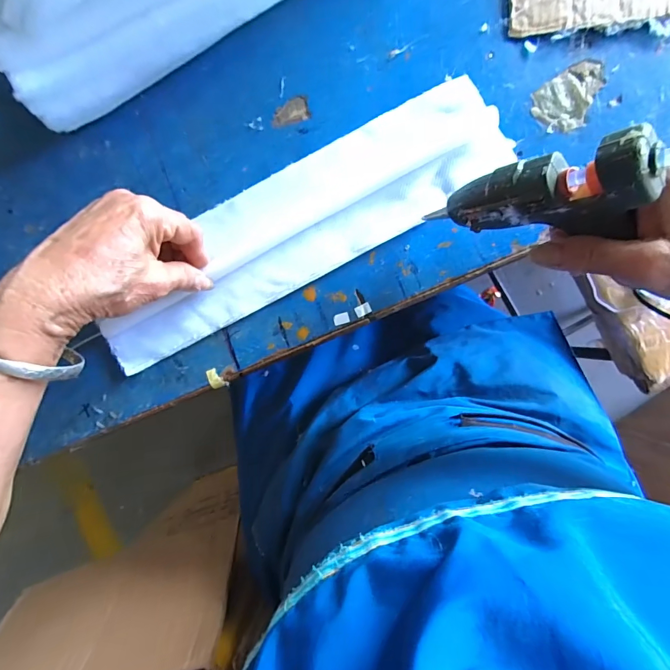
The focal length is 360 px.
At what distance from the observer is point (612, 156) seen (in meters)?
0.166

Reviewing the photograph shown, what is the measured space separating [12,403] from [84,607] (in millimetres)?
441

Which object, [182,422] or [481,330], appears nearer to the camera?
[481,330]

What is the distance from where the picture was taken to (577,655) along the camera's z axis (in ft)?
0.402

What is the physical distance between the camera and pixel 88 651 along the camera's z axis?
1.321 feet

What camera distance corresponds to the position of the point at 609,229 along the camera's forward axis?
0.205 meters

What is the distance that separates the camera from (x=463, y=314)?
431 mm

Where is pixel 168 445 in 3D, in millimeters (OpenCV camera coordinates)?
(-519, 346, 1141)

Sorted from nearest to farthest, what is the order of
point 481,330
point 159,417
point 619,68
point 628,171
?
point 628,171 < point 619,68 < point 481,330 < point 159,417

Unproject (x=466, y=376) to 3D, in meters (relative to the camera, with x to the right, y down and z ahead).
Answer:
(0.135, 0.042, 0.374)

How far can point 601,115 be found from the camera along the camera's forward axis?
0.911ft

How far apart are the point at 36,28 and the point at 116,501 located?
1140 millimetres

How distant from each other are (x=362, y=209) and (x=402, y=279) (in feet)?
0.205

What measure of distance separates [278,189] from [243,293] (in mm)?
87

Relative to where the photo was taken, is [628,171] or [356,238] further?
[356,238]

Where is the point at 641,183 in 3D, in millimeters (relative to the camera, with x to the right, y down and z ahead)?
(139, -69, 166)

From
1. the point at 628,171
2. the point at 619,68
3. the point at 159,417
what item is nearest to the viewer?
the point at 628,171

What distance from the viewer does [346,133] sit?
0.287 metres

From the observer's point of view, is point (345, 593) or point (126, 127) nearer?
point (345, 593)

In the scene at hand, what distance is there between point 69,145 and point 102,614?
0.517m

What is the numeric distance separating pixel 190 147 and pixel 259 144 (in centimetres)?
5.7

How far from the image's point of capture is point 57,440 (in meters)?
0.307

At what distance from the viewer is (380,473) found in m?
0.302
